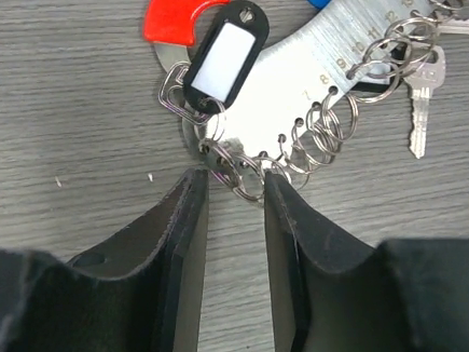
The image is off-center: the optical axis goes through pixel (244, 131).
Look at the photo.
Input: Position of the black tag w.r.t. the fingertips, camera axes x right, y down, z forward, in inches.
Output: (-0.2, -1.7, 0.6)
